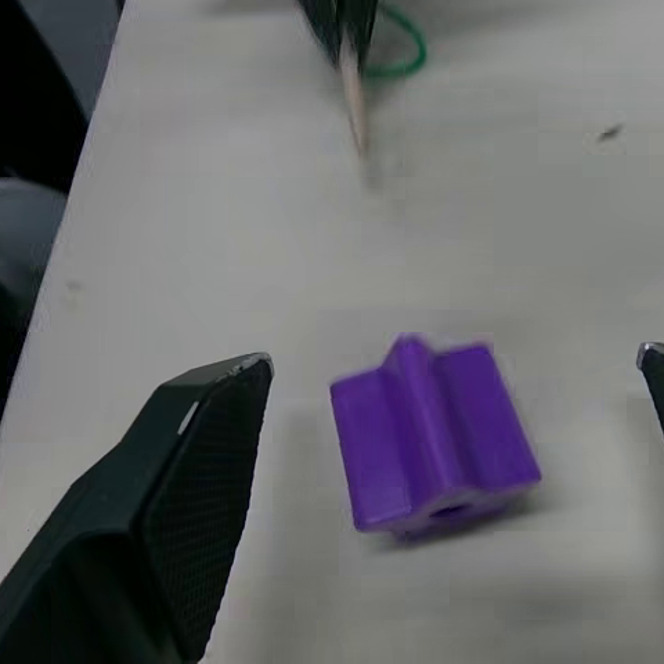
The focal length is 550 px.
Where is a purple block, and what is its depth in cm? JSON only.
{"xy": [437, 455], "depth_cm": 9.3}
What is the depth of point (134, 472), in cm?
6.1
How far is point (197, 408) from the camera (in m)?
0.07
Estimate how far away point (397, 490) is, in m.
0.10
